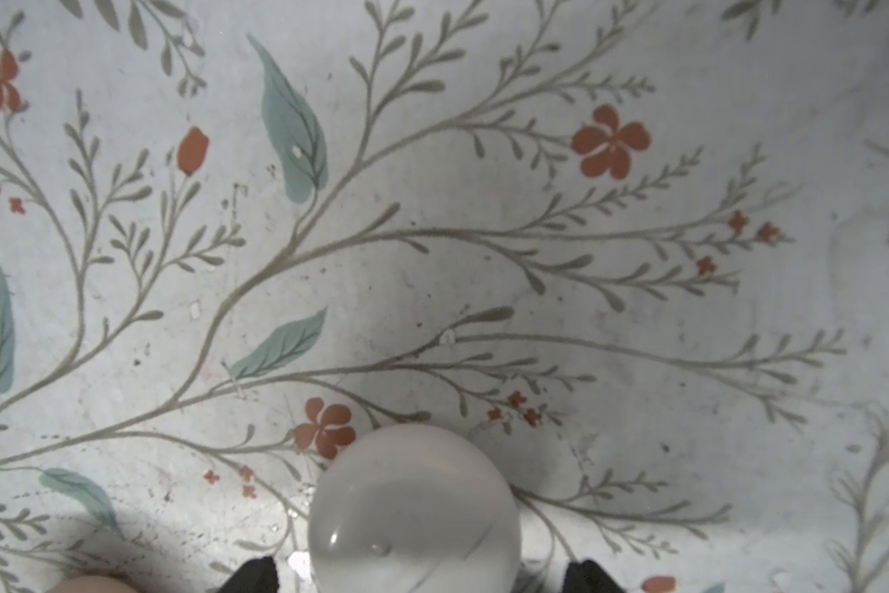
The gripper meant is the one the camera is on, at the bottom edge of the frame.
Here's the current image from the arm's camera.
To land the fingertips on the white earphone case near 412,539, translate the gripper 3 mm left, 9 mm up and 3 mm forward.
